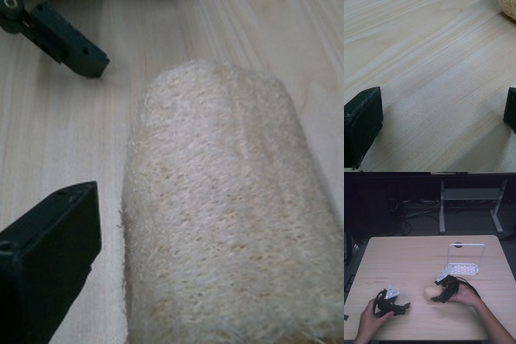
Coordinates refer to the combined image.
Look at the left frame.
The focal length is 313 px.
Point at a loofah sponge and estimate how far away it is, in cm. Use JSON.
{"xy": [240, 215], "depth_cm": 7.0}
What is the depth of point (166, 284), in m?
0.067
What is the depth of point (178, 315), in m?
0.063
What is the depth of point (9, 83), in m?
0.189
